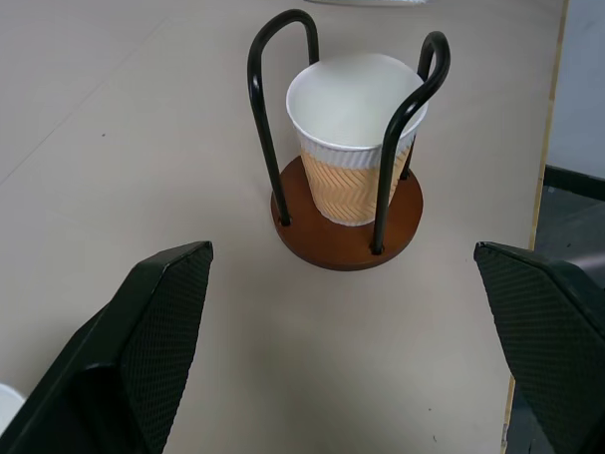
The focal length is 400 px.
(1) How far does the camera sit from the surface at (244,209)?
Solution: That's 28.2 cm.
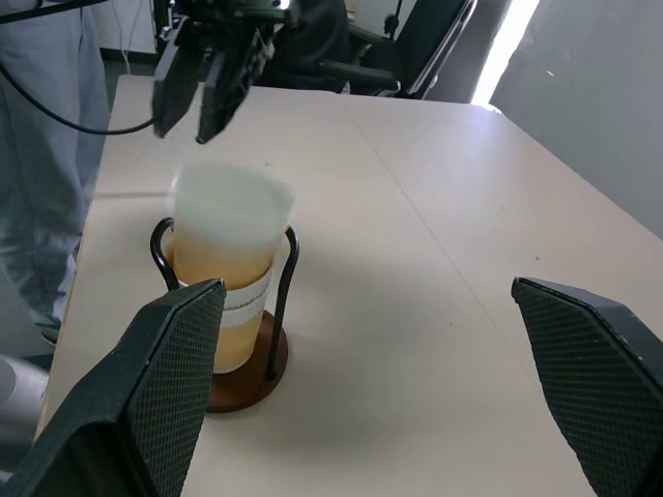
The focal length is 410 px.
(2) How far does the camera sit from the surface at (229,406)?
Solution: That's 29.2 cm.
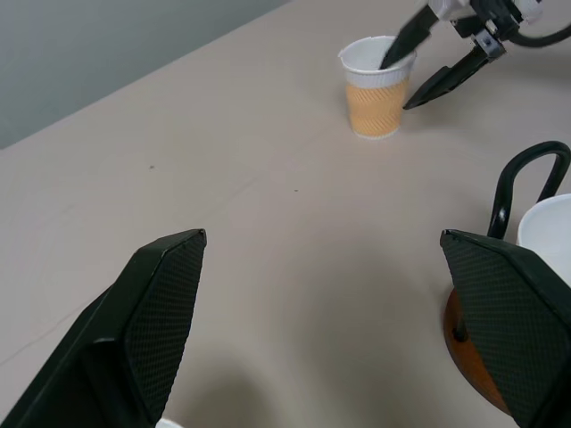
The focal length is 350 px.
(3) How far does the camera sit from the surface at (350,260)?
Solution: That's 28.9 cm.
